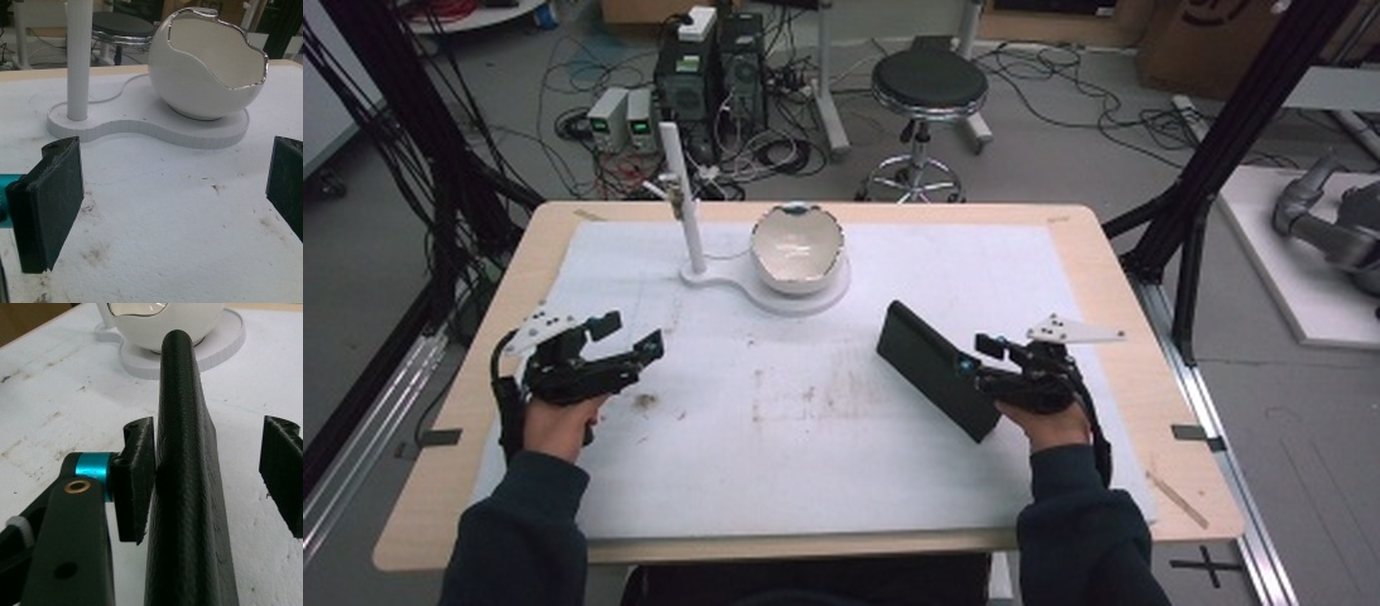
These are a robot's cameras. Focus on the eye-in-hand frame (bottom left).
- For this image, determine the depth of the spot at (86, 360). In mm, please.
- 414 millimetres
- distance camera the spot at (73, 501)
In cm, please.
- 7.1 centimetres
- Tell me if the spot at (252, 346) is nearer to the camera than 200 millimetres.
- No
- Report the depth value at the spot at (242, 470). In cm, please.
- 19.9 centimetres
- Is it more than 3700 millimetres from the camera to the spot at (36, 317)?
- No
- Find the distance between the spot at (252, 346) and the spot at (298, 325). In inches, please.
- 2.7 inches
